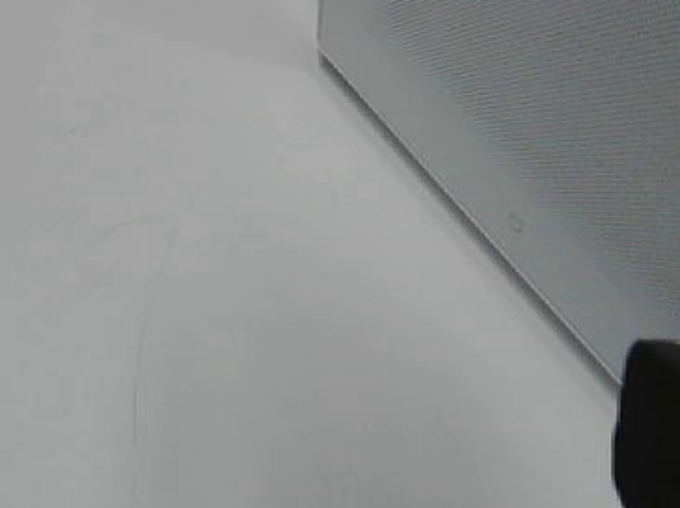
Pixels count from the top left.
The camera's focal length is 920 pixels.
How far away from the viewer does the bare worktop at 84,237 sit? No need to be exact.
44 centimeters
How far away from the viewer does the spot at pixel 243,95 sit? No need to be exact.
51 centimeters
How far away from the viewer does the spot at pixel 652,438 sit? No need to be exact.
12 centimeters
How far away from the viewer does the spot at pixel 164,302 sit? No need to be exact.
42 centimeters
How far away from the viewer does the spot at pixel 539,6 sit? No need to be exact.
36 centimeters
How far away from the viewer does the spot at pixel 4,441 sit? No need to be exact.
36 centimeters
